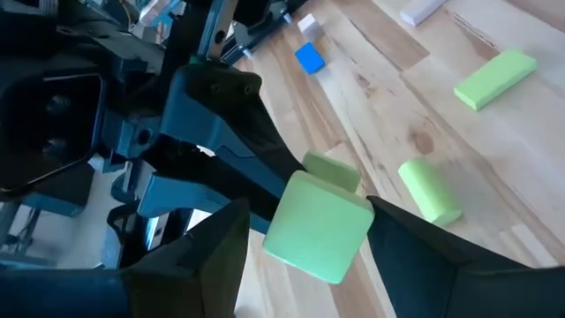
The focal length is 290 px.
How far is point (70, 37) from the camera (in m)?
0.11
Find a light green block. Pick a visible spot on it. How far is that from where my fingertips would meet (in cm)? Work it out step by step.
Where the fingertips would meet: at (310, 211), depth: about 11.0 cm
Light green block: at (508, 67), depth: about 26.7 cm
Ahead = object depth - fingertip depth = 26.7 - 11.0 = 15.7 cm
Right of the fingertips: about 20.2 cm
Down from the fingertips: about -10.8 cm
Straight-line distance = sqrt(ahead^2 + right^2 + down^2) = sqrt(15.7^2 + 20.2^2 + (-10.8)^2) = 27.8 cm
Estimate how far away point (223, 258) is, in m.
0.07
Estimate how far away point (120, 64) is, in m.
0.12
